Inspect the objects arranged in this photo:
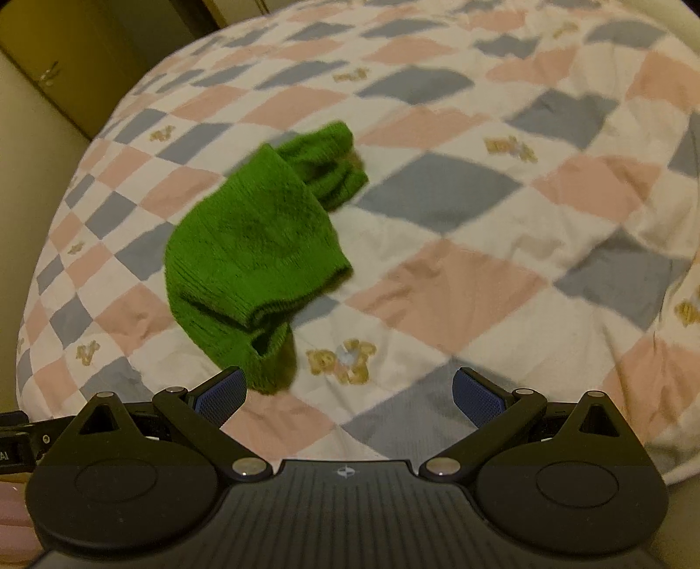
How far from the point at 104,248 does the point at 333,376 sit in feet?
1.958

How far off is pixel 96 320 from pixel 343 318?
476 mm

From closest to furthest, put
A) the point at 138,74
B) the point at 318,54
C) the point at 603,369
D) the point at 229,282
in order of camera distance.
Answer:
the point at 603,369 → the point at 229,282 → the point at 318,54 → the point at 138,74

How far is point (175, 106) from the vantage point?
662 mm

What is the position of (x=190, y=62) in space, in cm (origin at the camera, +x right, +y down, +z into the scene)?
(-58.0, -85.8, 84.6)

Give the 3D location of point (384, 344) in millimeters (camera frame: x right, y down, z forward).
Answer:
(34, 46, 331)

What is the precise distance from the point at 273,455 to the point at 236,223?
0.914 ft

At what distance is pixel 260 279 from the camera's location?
1.216 feet

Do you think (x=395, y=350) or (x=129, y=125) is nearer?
(x=395, y=350)

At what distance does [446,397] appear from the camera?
11.51 inches

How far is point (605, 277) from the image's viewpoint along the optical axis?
28.7 centimetres

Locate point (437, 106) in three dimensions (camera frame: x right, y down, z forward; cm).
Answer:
(14.2, -31.6, 45.5)

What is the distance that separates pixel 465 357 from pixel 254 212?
29.1 centimetres

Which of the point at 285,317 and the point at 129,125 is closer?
the point at 285,317

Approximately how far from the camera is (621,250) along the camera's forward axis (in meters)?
0.289

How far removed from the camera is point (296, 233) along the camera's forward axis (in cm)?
38.5

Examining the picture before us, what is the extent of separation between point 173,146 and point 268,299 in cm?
55.3

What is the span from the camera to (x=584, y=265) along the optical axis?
30.3 centimetres

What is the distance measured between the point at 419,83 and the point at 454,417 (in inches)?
20.90

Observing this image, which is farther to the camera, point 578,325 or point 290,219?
point 290,219

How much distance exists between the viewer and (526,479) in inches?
1.94

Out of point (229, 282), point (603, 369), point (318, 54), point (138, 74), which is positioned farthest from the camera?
point (138, 74)

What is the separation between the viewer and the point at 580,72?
33.8 centimetres
